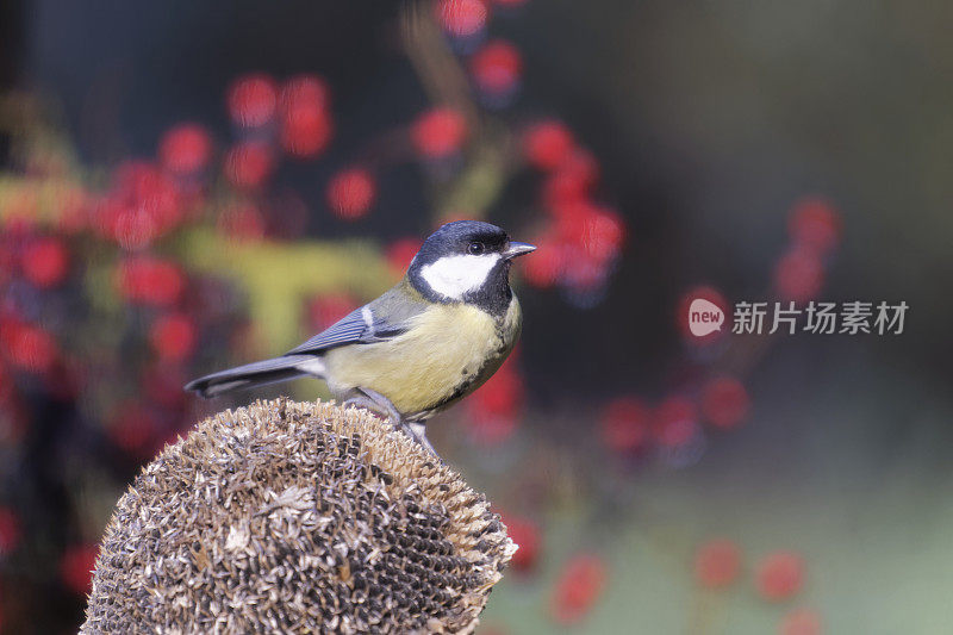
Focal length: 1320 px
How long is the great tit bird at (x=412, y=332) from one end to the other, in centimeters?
14.0 cm
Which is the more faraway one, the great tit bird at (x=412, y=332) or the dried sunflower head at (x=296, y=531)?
The great tit bird
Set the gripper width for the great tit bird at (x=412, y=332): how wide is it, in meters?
0.050 m
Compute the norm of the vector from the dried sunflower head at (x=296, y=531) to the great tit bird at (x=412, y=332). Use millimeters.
125 mm
